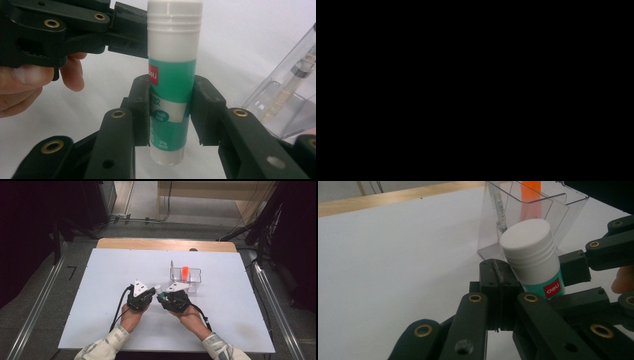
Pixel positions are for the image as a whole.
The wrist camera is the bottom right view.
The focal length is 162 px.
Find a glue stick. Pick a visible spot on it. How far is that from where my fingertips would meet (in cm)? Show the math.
Where the fingertips would meet: pixel (490, 273), depth ≈ 11.2 cm
Glue stick: pixel (535, 257), depth ≈ 7.8 cm
Ahead = object depth - fingertip depth = 7.8 - 11.2 = -3.4 cm
Right of the fingertips ≈ 1.9 cm
Down from the fingertips ≈ -0.8 cm
Distance = sqrt(ahead^2 + right^2 + down^2) = sqrt((-3.4)^2 + 1.9^2 + (-0.8)^2) = 4.0 cm
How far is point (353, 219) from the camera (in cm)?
27.1
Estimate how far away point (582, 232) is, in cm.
31.9
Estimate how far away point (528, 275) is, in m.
0.09
